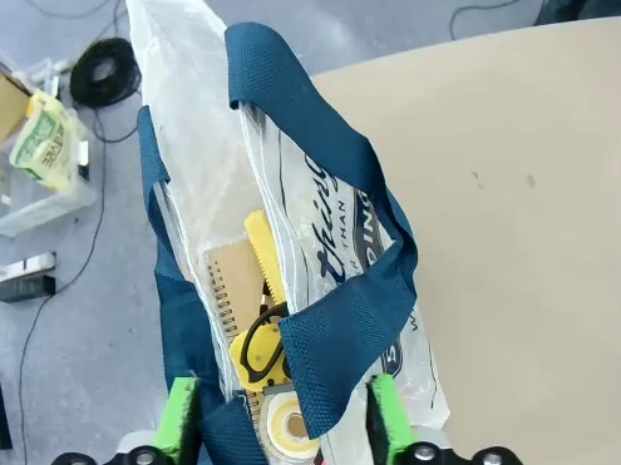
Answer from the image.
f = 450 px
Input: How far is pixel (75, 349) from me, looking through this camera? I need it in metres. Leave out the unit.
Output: 1.517
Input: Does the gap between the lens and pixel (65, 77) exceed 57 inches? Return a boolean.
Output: True
